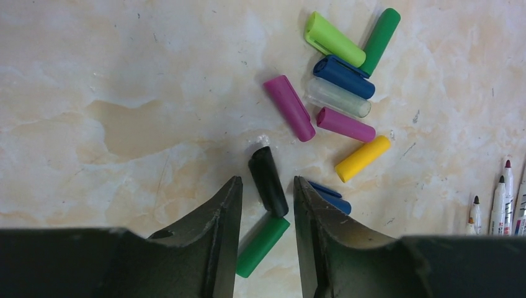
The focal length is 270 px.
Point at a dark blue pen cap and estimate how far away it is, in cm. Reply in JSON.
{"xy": [333, 69], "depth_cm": 15.1}
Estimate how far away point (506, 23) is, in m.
0.217
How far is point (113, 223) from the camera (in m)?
0.132
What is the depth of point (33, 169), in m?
0.116
